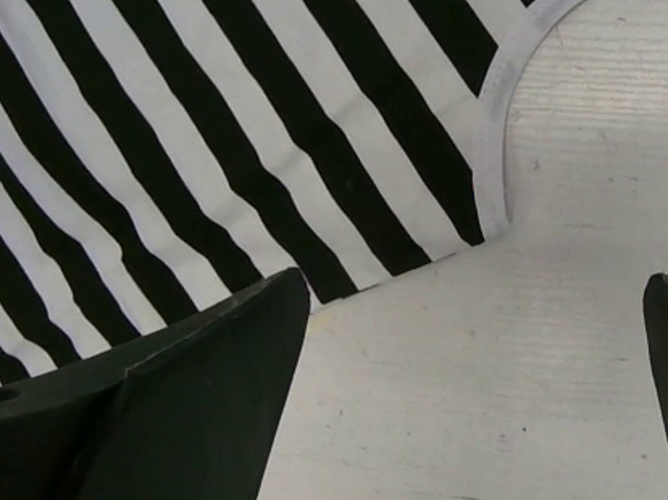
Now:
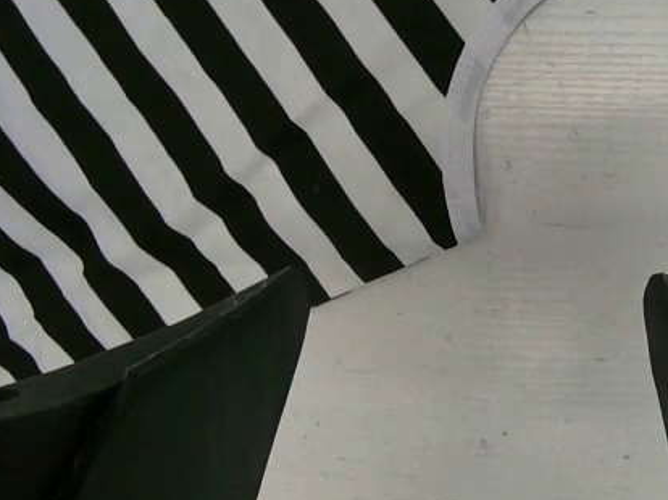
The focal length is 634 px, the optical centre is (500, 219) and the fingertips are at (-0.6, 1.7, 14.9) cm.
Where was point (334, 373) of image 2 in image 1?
[358, 364]
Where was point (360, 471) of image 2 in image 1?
[381, 462]
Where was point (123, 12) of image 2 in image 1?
[170, 9]
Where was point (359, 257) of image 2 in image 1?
[388, 251]
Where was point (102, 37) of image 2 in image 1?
[149, 33]
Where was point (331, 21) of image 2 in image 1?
[369, 22]
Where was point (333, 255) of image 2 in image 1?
[363, 249]
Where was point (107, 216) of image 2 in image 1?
[147, 205]
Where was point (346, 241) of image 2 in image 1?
[375, 235]
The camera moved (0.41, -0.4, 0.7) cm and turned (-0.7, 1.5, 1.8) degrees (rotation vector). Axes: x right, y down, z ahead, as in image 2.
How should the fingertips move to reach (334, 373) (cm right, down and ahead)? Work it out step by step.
Match in image 1: (358, 364)
Lens distortion: small
Corrected for the turn = (358, 364) rotated by (0.7, -1.5, -1.8) degrees = (345, 361)
Parallax in y = 361 - 373 = -12 px
Pixels from centre = 361 - 219 = 142 px
Depth = (focal length * move down - pixels from centre * move ahead) / parallax = (634 * (-0.4) - 142 * 0.7) / (-12) = (-253.6 - 99.4) / (-12) = -353 / (-12) = 29.4 cm
Right of the camera = (x - centre x) * depth / focal length = (334 - 500) * 29.4 / 634 = -7.7 cm
Down from the camera = (y - centre y) * depth / focal length = (373 - 219) * 29.4 / 634 = 7.1 cm
Offset = (right, down, depth) - fingertips = (-7.7, 7.1, 29.4) - (-0.6, 1.7, 14.9) = (-7.1, 5.4, 14.5) cm
Between the fingers? no
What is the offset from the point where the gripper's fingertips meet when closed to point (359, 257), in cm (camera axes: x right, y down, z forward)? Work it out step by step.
Match in image 1: (388, 251)
Lens distortion: small
Corrected for the turn = (388, 251) rotated by (0.7, -1.5, -1.8) degrees = (372, 247)
Parallax in x = 372 - 359 = 13 px
Pixels from centre = 372 - 500 = -128 px
Depth = (focal length * move right - pixels from centre * move ahead) / parallax = (634 * 0.41 - (-128) * 0.7) / 13 = (259.94 - (-89.6)) / 13 = 349.54 / 13 = 26.9 cm
Right of the camera = (x - centre x) * depth / focal length = (359 - 500) * 26.9 / 634 = -6.0 cm
Down from the camera = (y - centre y) * depth / focal length = (257 - 219) * 26.9 / 634 = 1.6 cm
Offset = (right, down, depth) - fingertips = (-6.0, 1.6, 26.9) - (-0.6, 1.7, 14.9) = (-5.4, -0.1, 12.0) cm
Between the fingers? no
